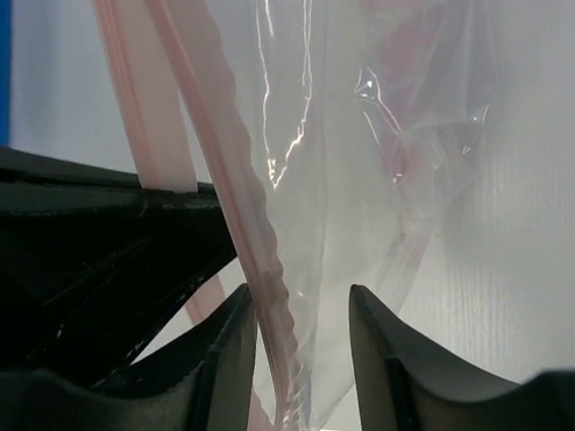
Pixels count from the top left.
**Pick the farther one: the point at (293, 132) or the point at (374, 407). Tell me briefly.**
The point at (293, 132) is farther.

**Tell me if the point at (570, 112) is beyond 50cm from the camera. Write 1 for yes and 0 for no.**
0

**What depth would a depth sensor at the camera report for the point at (431, 63)? Tell me briefly.**
About 32.2cm from the camera.

**what's the real distance the point at (205, 280) to the point at (374, 407)
Tell me briefly.**
approx 6.6cm

**Tell me which of the point at (517, 282) and the point at (205, 280) sits nearer to the lens. Tell me briefly.**
The point at (205, 280) is nearer the lens.

**Distance from the point at (293, 132) to the point at (431, 63)? Tell me briefly.**
Roughly 11.1cm in a straight line.

**From where this photo was taken, how far away is the point at (413, 172)? Tell me briefly.**
That's 33.6cm.

